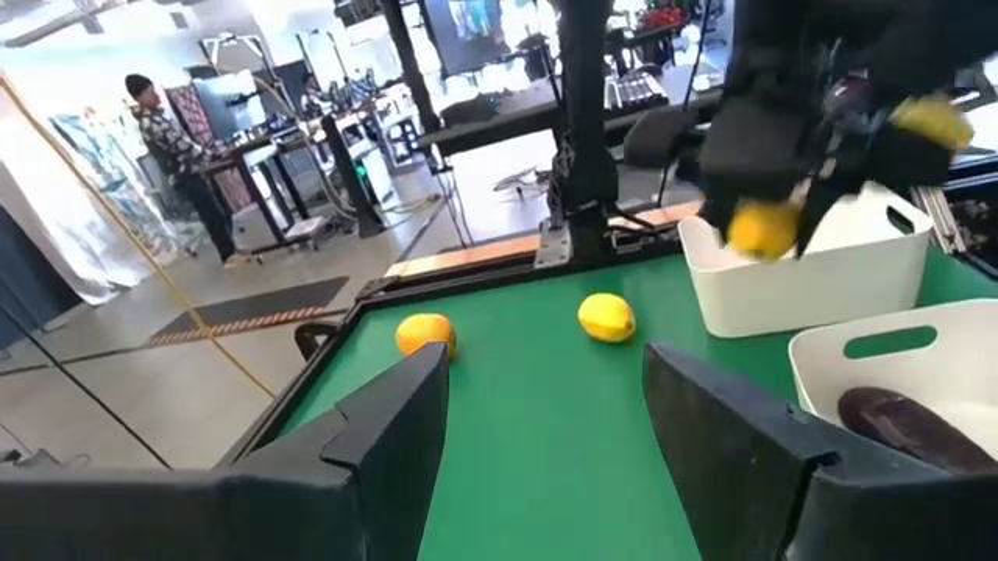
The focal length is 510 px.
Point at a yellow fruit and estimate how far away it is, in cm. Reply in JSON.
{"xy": [608, 321], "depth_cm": 51.9}
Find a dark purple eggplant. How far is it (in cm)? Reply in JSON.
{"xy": [881, 415], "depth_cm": 31.6}
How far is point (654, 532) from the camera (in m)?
0.338
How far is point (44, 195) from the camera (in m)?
4.174
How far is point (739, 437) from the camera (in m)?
0.072
